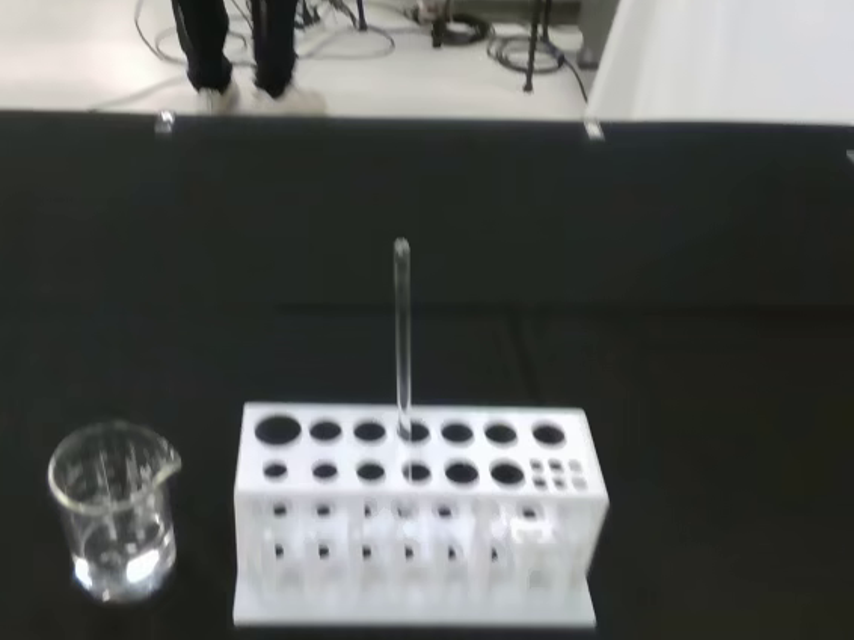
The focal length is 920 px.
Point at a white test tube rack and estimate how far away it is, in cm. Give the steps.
Pixel: (417, 521)
Edges: (234, 513), (605, 515)
Size in the image = √((605 - 234)² + (515 - 513)²) = 371 px
True size ≈ 22.8 cm
Depth = focal length × true size / size in the image = 920 × 22.8 / 371 = 56.5 cm
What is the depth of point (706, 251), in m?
0.91
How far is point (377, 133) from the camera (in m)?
1.06
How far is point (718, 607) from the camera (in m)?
0.61
